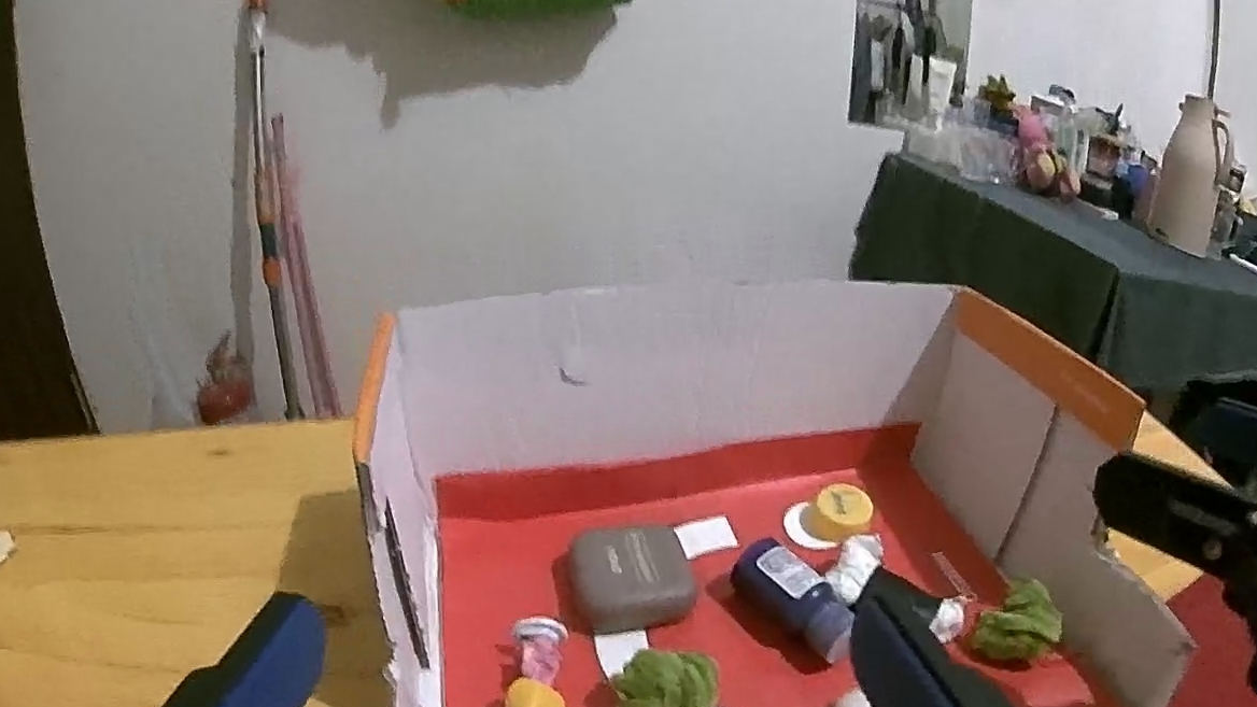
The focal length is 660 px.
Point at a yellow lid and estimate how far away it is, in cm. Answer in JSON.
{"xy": [841, 507], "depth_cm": 29.3}
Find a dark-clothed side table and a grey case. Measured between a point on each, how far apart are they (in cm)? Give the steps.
Dark-clothed side table: pixel (1102, 290), depth: about 65.6 cm
Grey case: pixel (631, 577), depth: about 25.1 cm
Offset across the image: about 69.0 cm
Depth offset = 65.6 - 25.1 = 40.5 cm
Total distance = sqrt(offset across the image^2 + depth offset^2) = sqrt(69.0^2 + 40.5^2) = 80.0 cm
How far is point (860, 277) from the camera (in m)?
1.303
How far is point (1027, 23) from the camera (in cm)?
100.6
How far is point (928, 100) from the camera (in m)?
1.095
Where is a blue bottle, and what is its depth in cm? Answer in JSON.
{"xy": [790, 593], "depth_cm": 23.6}
